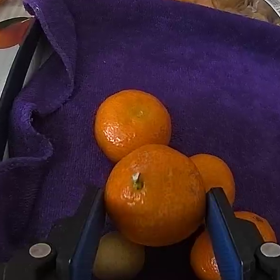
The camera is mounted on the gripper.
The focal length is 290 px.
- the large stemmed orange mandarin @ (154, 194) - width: 3.8 cm
